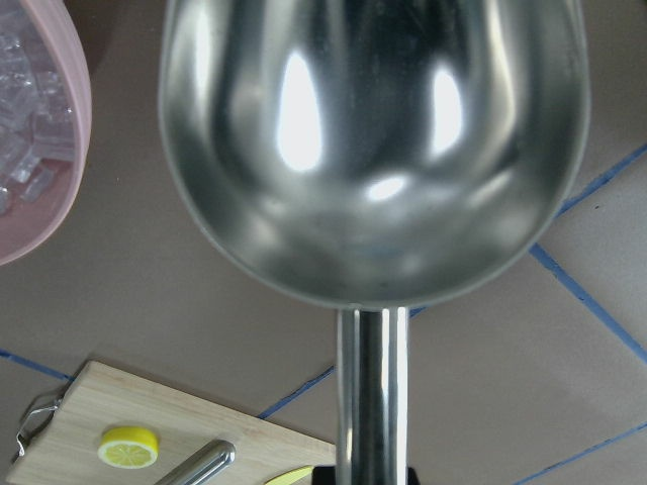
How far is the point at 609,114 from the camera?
12.77 inches

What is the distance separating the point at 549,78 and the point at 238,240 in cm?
10.1

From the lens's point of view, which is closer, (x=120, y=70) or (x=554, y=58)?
(x=554, y=58)

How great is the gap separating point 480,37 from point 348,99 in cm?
4.2

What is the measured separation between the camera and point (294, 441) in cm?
53.9

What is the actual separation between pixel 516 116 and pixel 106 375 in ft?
1.436

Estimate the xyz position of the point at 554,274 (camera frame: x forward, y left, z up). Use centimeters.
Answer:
(41.8, -20.6, -3.0)

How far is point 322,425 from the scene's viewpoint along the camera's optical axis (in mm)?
540

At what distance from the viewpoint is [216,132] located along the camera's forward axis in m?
0.129

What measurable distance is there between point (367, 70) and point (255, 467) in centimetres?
54.0

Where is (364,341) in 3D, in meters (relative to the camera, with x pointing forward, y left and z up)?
(0.111, -0.009, -0.024)

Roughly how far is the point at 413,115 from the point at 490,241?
0.134 ft

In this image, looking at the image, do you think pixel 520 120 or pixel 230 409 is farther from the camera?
pixel 230 409

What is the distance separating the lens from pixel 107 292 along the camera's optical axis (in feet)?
1.284

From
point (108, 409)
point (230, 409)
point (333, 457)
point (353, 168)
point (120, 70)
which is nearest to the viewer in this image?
point (353, 168)

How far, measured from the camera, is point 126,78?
28.5 cm

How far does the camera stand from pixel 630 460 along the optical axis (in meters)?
0.664

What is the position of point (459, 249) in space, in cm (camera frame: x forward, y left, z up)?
(12.6, -3.6, -0.2)

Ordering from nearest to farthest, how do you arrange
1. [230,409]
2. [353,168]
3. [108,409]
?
[353,168], [108,409], [230,409]

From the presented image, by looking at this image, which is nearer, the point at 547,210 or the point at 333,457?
the point at 547,210

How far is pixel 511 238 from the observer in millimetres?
131

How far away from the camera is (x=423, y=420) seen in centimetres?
55.4

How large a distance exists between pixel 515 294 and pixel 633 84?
0.197m
